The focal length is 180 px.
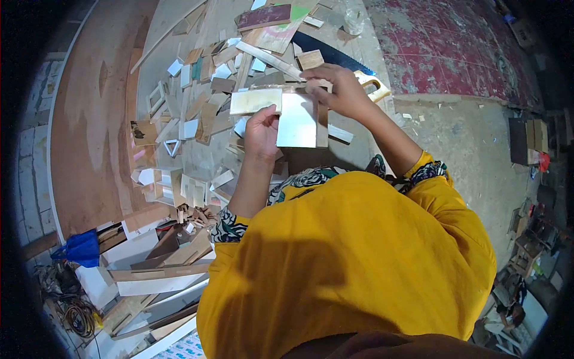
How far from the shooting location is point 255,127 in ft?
1.005

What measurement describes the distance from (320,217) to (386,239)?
0.093 meters

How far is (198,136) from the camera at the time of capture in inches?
22.30

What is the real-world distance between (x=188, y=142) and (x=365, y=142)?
62.4cm

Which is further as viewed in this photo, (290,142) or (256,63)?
(256,63)

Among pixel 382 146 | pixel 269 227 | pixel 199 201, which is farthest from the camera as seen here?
pixel 199 201

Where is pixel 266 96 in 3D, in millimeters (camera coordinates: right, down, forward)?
(-58, -170, 319)

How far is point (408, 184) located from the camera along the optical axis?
312 millimetres

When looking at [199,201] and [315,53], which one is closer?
[315,53]

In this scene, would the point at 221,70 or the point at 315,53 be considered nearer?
the point at 315,53

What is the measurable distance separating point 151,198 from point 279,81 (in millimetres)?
807

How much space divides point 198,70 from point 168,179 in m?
0.460

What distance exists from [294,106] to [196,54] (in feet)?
1.774

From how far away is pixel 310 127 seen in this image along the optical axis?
34.1 cm

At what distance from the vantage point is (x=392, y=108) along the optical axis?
0.468 metres

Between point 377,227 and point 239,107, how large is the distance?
0.314 m

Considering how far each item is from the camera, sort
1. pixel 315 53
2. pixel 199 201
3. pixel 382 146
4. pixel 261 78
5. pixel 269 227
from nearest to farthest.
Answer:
1. pixel 269 227
2. pixel 382 146
3. pixel 315 53
4. pixel 261 78
5. pixel 199 201

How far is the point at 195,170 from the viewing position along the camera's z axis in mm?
621

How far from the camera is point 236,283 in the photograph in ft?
0.674

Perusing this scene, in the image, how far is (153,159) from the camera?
0.656 m

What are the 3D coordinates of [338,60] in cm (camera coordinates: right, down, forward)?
(12.5, -38.3, 45.5)

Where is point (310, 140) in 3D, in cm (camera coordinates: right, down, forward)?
(2.5, -8.5, 34.0)

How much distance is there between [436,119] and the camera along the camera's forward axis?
1.013 metres
